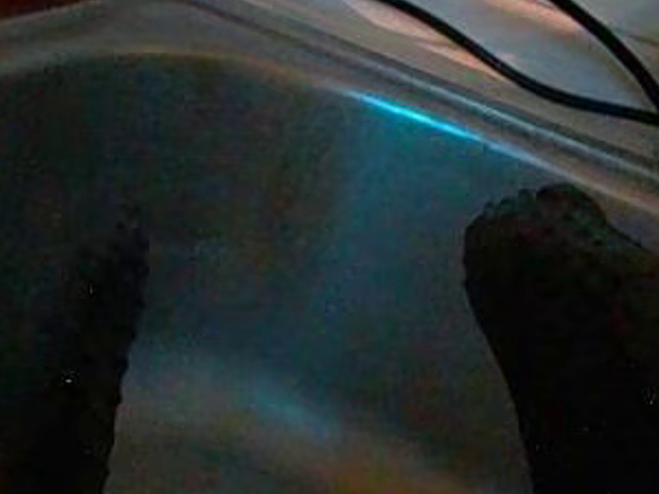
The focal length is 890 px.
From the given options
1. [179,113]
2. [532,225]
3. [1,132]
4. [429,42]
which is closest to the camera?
[532,225]

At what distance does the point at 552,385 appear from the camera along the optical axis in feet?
0.284

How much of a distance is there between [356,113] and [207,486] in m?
0.165

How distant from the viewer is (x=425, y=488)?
0.398 m

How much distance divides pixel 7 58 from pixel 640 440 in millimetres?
249

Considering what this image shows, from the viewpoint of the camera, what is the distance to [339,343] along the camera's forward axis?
1.279ft

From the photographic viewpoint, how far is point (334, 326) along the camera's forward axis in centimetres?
38.7

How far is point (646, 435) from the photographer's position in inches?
2.89

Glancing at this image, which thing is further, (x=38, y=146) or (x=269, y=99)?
(x=269, y=99)

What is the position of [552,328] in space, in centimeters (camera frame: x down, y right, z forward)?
(0.7, 2.1, 8.8)

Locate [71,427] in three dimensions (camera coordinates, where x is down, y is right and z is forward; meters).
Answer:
(0.013, -0.019, 0.067)

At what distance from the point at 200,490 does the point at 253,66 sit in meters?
0.174

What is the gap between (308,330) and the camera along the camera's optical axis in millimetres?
389

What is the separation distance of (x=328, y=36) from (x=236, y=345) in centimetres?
14.0

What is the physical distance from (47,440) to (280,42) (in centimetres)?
31.6

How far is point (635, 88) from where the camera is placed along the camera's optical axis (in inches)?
15.83

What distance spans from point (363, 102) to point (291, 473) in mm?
160

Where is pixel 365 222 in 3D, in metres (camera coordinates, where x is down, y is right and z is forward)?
(-0.011, 0.014, 0.370)

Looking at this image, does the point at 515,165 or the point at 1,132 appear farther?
the point at 515,165

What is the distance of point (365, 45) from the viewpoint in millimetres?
401

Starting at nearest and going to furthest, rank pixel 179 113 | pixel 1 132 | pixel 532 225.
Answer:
pixel 532 225, pixel 1 132, pixel 179 113

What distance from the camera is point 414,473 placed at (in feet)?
1.308
